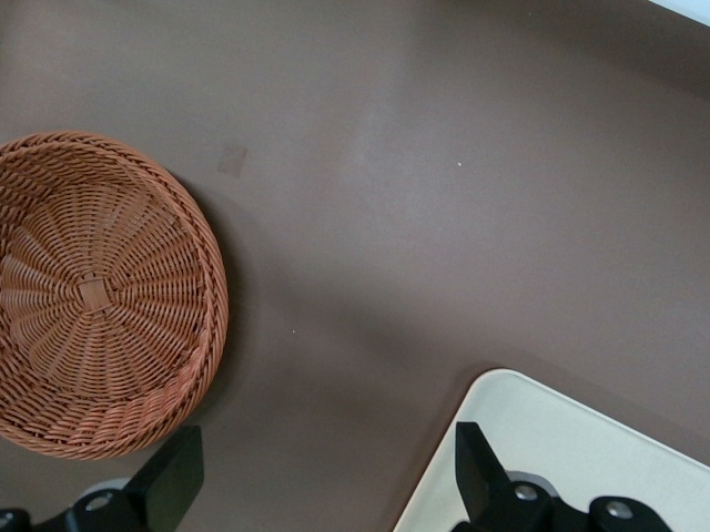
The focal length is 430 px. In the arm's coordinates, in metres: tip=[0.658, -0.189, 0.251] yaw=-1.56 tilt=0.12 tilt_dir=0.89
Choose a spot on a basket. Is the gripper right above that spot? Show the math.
Basket: at (114, 285)
Where the gripper would land: (369, 304)
Error right in the picture ≈ -0.250 m
Error up in the picture ≈ 0.020 m
Picture right, in the arm's axes = (cos(yaw), sin(yaw)) = (cos(-1.56), sin(-1.56)) = (0.011, -1.000)
Picture up, in the arm's axes = (-sin(yaw), cos(yaw)) = (1.000, 0.011)
Move = error right * picture right + error up * picture up = -0.250 * (0.011, -1.000) + 0.020 * (1.000, 0.011) = (0.017, 0.250) m
Goal = tip + move = (0.658, -0.189) + (0.017, 0.250) = (0.675, 0.061) m
Length of the move = sqrt(0.017^2 + 0.250^2) = 0.251 m
Lined up (within 0.02 m)? 0.251 >= 0.02, so no
